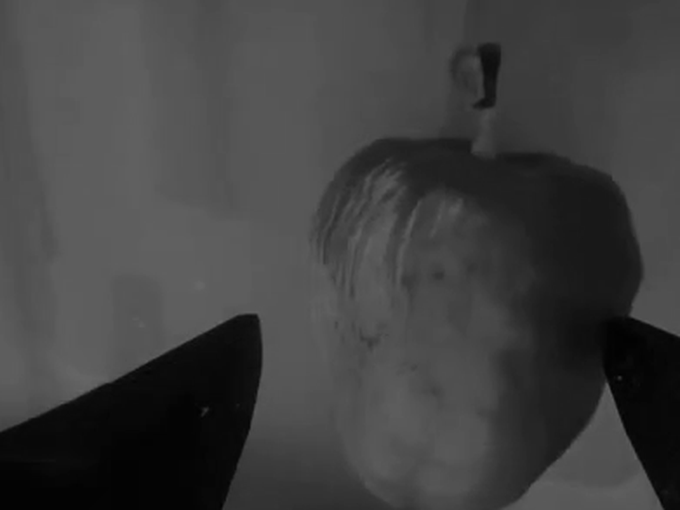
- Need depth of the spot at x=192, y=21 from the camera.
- 0.156 m
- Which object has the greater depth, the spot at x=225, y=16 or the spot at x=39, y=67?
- The spot at x=39, y=67
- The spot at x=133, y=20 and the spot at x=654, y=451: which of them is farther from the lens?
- The spot at x=133, y=20
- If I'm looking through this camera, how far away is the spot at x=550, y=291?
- 0.102 m
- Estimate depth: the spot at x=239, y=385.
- 0.096 m
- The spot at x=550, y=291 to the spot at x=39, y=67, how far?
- 0.162 m
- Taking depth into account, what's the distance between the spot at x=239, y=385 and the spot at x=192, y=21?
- 0.106 m
